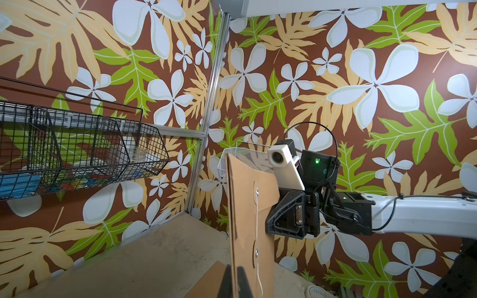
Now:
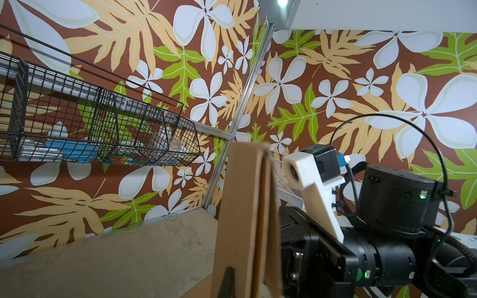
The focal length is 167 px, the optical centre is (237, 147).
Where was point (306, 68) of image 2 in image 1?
[266, 54]
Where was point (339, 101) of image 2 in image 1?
[302, 83]
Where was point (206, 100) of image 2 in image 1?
[169, 101]
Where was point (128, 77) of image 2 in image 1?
[67, 89]
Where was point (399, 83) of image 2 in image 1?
[351, 59]
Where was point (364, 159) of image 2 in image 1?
[330, 134]
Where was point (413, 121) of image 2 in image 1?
[367, 92]
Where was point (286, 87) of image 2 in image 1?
[250, 76]
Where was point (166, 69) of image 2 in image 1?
[115, 74]
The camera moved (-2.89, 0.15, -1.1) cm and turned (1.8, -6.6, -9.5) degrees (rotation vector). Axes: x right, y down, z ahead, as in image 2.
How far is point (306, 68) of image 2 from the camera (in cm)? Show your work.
In image 1: (266, 54)
Lens distortion: small, but non-square pixels can throw off triangulation
Estimated depth ≈ 70.7 cm
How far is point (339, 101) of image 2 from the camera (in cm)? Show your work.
In image 1: (302, 83)
Lens distortion: small
With the camera's turn undone = (302, 83) rotated by (-1.8, 6.6, 9.5) degrees = (334, 99)
Parallax in x = 334 - 339 = -5 px, too small to triangulate
Estimated depth ≈ 62.9 cm
